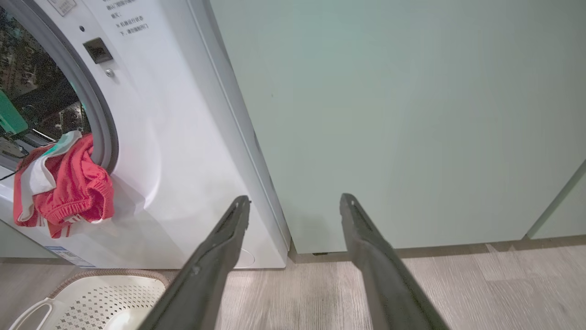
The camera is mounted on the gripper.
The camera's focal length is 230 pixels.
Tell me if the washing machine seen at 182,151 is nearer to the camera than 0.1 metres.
no
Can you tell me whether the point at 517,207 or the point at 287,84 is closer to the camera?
point at 287,84
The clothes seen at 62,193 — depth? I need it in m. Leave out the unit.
0.302
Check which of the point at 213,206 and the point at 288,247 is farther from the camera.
point at 288,247
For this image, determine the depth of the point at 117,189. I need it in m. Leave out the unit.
0.376
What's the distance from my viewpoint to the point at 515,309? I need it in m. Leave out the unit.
0.381
